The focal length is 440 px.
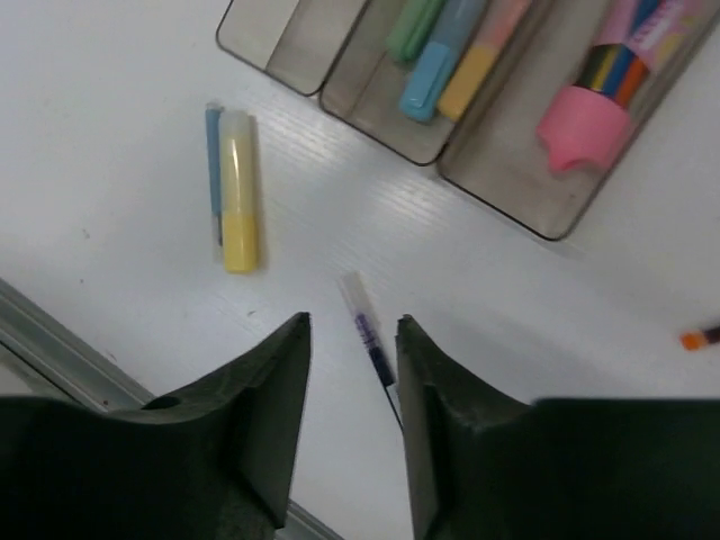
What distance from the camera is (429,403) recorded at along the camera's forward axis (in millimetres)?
77

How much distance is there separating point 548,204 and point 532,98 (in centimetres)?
6.8

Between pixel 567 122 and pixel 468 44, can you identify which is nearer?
pixel 567 122

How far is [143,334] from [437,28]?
0.319m

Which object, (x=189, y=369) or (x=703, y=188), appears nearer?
(x=703, y=188)

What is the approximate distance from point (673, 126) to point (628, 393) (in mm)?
165

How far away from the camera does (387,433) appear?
0.316m

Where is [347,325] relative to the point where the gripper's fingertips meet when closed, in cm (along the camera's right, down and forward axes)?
(-1.1, 2.3, 16.9)

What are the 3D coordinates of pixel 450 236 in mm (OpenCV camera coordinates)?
(54, -20, 296)

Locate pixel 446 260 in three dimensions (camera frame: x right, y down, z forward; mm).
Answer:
(51, -4, 298)

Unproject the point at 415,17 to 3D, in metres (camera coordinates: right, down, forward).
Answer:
(0.028, -0.154, 0.271)

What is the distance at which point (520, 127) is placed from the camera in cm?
28.0

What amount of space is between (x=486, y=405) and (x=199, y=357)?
1.052 ft

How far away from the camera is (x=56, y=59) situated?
0.363 metres

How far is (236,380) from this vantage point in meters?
0.088

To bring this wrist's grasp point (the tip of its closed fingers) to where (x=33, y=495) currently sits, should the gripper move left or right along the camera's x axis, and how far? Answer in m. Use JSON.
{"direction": "left", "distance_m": 0.020}

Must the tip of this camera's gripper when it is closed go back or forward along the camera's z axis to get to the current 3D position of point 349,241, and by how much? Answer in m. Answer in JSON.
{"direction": "forward", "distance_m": 0.164}

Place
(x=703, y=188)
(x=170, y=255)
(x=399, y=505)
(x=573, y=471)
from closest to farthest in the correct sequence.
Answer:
(x=573, y=471), (x=703, y=188), (x=399, y=505), (x=170, y=255)

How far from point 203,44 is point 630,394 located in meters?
0.386

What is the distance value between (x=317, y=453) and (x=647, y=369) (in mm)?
233

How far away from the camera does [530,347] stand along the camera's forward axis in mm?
289

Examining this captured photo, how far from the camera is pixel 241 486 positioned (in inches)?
2.82

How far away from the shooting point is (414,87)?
0.275 meters

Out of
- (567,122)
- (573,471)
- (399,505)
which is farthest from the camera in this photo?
(399,505)

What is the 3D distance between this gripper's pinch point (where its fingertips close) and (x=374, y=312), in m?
0.164

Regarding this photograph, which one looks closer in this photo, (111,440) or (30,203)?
(111,440)

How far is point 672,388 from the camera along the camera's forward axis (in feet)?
0.885
